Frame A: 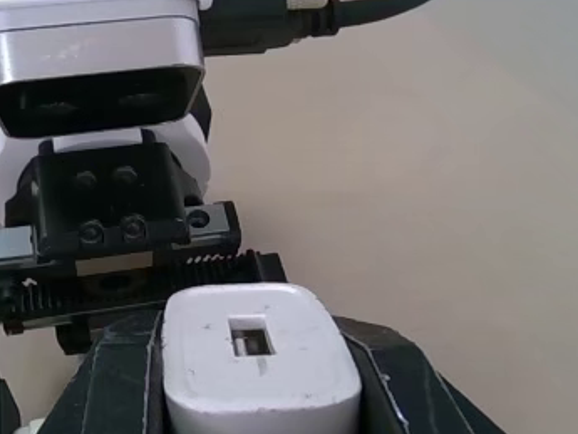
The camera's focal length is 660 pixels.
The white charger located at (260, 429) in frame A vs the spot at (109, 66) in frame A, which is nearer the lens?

the white charger located at (260, 429) in frame A

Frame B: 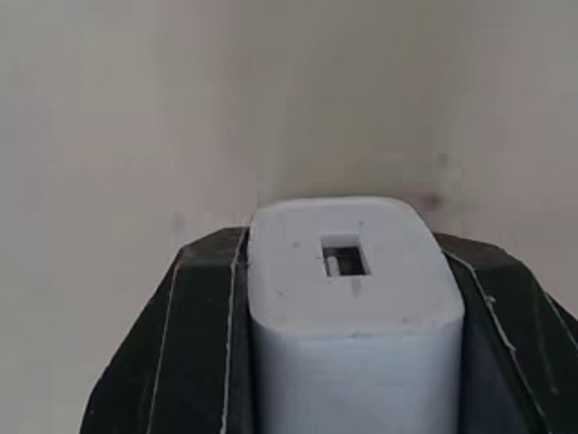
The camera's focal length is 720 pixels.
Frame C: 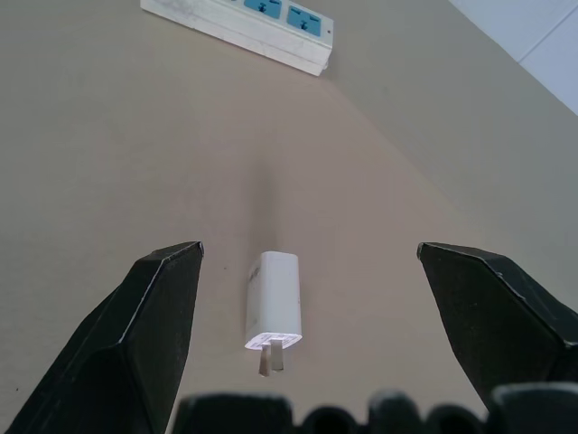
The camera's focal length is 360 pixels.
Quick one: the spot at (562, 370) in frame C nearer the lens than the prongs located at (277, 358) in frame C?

yes

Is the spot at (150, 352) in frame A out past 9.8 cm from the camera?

no

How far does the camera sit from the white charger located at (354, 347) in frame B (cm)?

7.1 cm

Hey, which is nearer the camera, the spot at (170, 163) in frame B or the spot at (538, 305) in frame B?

the spot at (538, 305) in frame B

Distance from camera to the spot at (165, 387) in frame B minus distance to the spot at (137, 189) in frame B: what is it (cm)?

-3.6 cm

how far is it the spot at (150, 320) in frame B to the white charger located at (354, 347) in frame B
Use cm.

2.1 cm

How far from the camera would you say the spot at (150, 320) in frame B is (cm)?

7.4 cm

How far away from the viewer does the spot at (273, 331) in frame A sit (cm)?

8.0 cm

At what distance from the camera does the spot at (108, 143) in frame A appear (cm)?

17.2 cm

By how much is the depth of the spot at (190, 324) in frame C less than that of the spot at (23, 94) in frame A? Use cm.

2.9 cm

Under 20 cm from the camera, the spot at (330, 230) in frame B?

yes

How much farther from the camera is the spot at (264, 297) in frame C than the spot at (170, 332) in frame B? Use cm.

12.5 cm

